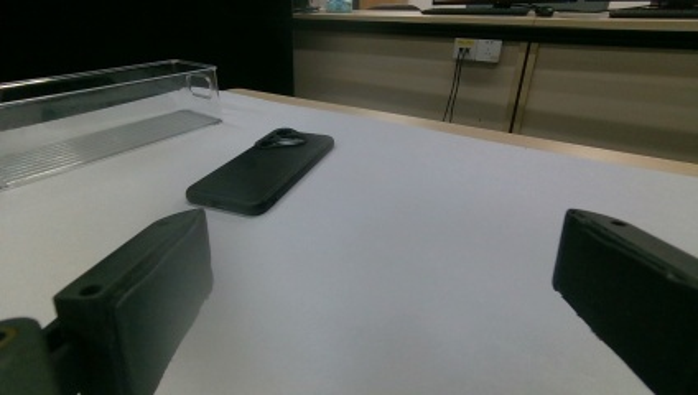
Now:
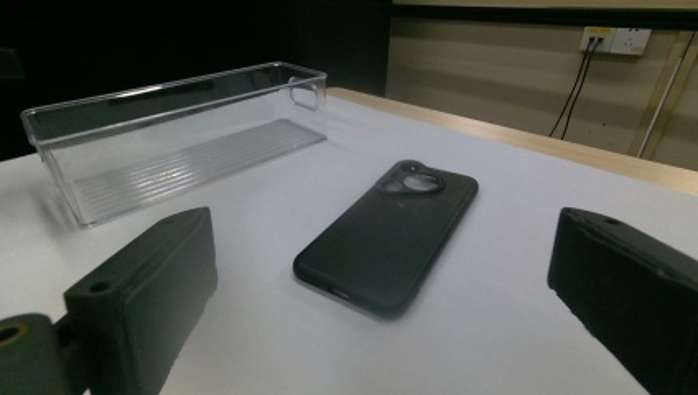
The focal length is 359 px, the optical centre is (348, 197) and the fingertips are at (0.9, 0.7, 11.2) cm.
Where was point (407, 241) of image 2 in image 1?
[272, 171]
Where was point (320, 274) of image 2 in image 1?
[205, 195]
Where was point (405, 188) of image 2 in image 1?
[277, 144]
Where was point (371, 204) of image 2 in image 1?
[250, 155]
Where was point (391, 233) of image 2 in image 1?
[261, 169]
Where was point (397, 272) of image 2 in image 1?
[262, 188]
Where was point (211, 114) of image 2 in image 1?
[116, 108]
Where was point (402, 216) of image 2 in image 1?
[272, 159]
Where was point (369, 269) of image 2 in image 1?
[242, 188]
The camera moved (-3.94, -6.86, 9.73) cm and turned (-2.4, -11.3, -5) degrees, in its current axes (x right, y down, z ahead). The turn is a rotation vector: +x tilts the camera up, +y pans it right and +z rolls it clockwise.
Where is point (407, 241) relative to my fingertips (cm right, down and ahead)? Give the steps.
Same point in image 1: (272, 171)
Lens distortion: small
Without the rotation = (272, 171) rotated by (2.4, 11.3, 5) degrees = (347, 153)
Parallax in y = 153 - 241 = -88 px
Pixels from centre = 153 - 197 = -44 px
Depth = (focal length * move down - pixels from centre * move ahead) / parallax = (359 * (-6.86) - (-44) * 9.73) / (-88) = (-2462.74 - (-428.12)) / (-88) = -2034.62 / (-88) = 23.1 cm
Right of the camera = (x - centre x) * depth / focal length = (407 - 348) * 23.1 / 359 = 3.8 cm
Down from the camera = (y - centre y) * depth / focal length = (241 - 197) * 23.1 / 359 = 2.8 cm
From the fingertips = (right, down, depth) - fingertips = (3.8, 2.8, 23.1) - (0.9, 0.7, 11.2) = (2.9, 2.1, 11.9) cm
Would the fingertips close on that exact spot? no
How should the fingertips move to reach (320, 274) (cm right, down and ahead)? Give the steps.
Same point in image 1: (205, 195)
Lens distortion: small
Without the rotation = (205, 195) rotated by (2.4, 11.3, 5) degrees = (283, 172)
Parallax in y = 172 - 274 = -102 px
Pixels from centre = 172 - 197 = -25 px
Depth = (focal length * move down - pixels from centre * move ahead) / parallax = (359 * (-6.86) - (-25) * 9.73) / (-102) = (-2462.74 - (-243.25)) / (-102) = -2219.49 / (-102) = 21.8 cm
Right of the camera = (x - centre x) * depth / focal length = (320 - 348) * 21.8 / 359 = -1.7 cm
Down from the camera = (y - centre y) * depth / focal length = (274 - 197) * 21.8 / 359 = 4.7 cm
From the fingertips = (right, down, depth) - fingertips = (-1.7, 4.7, 21.8) - (0.9, 0.7, 11.2) = (-2.6, 4.0, 10.6) cm
Would the fingertips close on that exact spot? no
